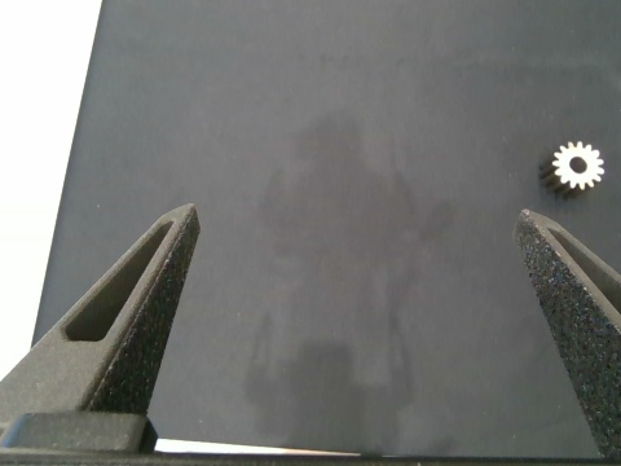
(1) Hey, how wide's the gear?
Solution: 4.5 centimetres
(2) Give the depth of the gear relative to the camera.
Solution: 34.6 centimetres
